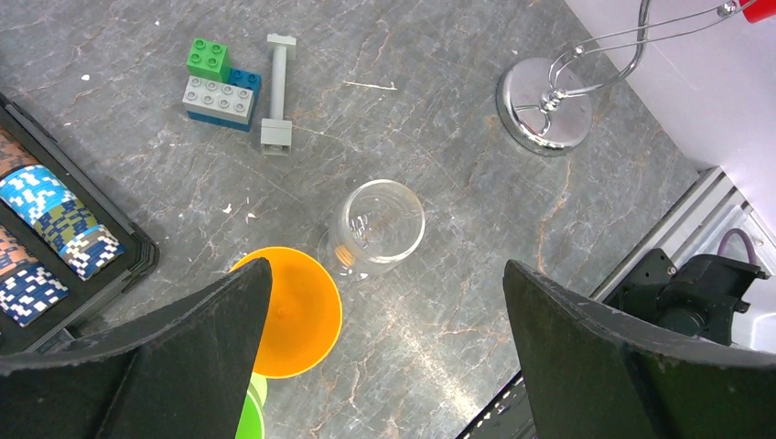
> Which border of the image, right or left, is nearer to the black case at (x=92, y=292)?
left
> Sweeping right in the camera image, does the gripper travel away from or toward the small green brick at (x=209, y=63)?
away from
